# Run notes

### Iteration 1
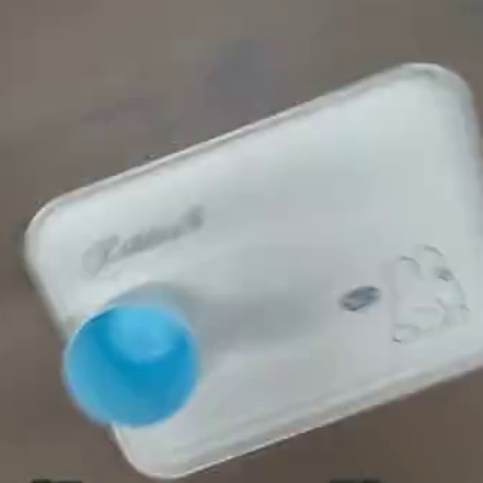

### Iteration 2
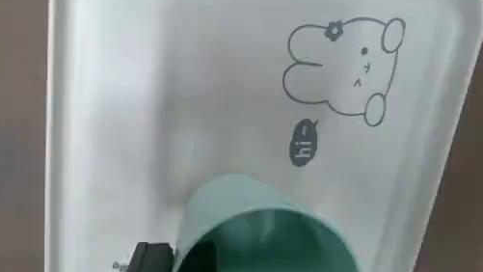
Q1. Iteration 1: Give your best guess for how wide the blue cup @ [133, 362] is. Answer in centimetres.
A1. 7.8

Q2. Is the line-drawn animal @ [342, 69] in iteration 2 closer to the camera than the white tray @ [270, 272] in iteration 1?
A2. yes

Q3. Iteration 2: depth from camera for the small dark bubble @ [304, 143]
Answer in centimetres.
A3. 21.5

